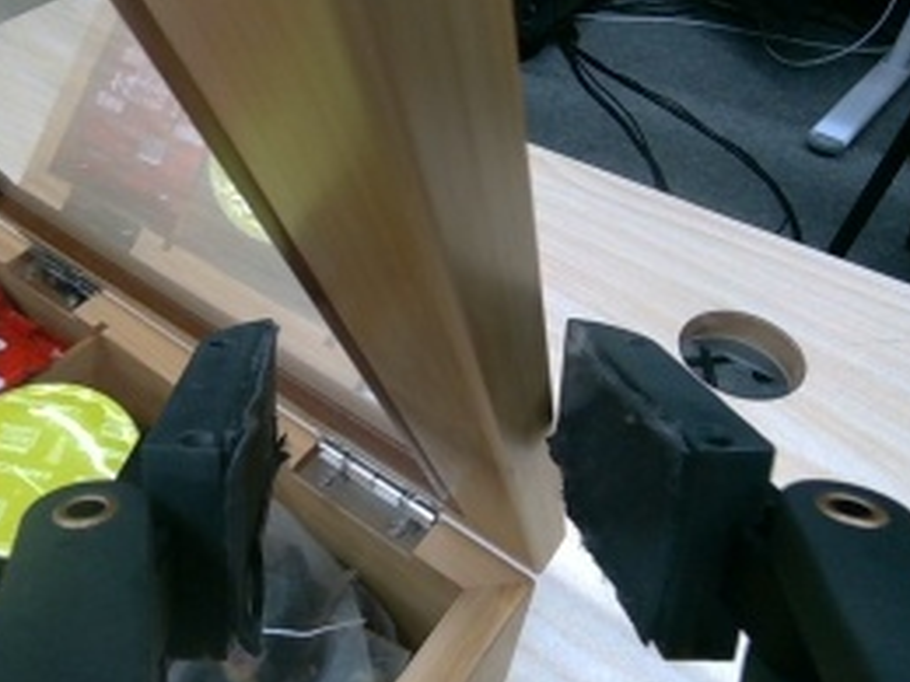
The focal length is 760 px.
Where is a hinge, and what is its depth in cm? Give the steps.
Pixel: (344, 477)
Edges: (316, 457), (427, 531)
Apparent span = √((427 - 316)² + (531 - 457)²) = 133 px
Real span ≈ 3.5 cm
Depth = focal length × real span / apparent span = 760 × 3.5 / 133 = 20.0 cm
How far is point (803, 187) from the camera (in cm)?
140.1
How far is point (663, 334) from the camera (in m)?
0.328
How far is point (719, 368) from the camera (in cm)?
31.6
